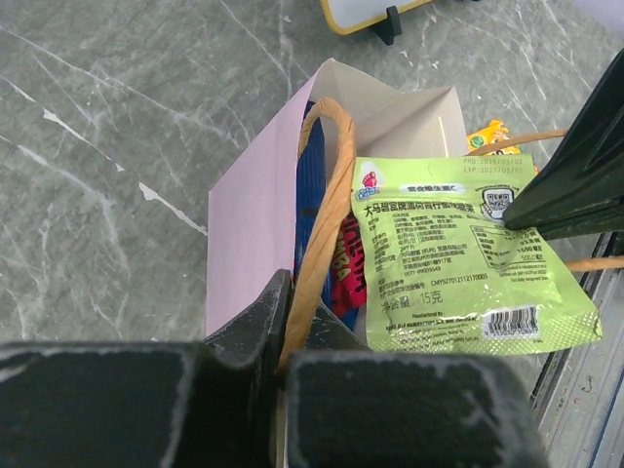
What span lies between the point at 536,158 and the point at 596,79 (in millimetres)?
180

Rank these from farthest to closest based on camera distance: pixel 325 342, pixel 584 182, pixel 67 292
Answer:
pixel 67 292 → pixel 584 182 → pixel 325 342

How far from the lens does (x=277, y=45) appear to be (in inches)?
17.04

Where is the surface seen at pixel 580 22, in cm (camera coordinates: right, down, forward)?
(38.9, -30.8, 54.5)

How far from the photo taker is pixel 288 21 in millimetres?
445

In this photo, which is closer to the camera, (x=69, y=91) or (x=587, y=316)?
(x=587, y=316)

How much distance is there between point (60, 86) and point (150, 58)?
9.1cm

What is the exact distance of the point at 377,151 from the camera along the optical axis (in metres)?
0.229

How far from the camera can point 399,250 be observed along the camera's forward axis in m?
0.157

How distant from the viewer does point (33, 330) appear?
310 mm

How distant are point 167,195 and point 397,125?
0.771 feet

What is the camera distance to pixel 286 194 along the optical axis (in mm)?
170

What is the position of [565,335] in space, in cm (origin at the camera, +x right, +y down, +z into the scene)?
(9.2, 3.6, 13.8)

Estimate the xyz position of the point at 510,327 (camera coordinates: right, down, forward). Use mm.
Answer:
(73, 33, 138)

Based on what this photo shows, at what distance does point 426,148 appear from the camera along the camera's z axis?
216 mm

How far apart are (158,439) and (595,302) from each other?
0.512 meters

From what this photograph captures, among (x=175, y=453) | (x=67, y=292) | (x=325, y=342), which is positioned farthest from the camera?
(x=67, y=292)

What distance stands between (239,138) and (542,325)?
32.7 centimetres

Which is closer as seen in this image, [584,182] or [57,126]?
[584,182]

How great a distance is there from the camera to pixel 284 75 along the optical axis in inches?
16.65

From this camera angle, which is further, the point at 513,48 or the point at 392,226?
the point at 513,48

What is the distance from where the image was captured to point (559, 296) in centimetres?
14.0

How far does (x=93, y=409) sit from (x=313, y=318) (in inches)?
2.88
